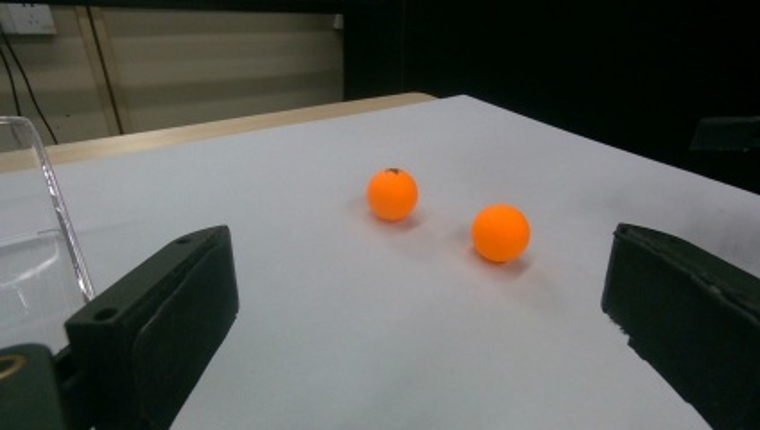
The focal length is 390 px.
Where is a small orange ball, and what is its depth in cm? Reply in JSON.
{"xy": [391, 189], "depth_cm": 28.8}
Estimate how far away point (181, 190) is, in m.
0.315
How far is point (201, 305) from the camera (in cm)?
7.4
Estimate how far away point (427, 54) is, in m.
1.310
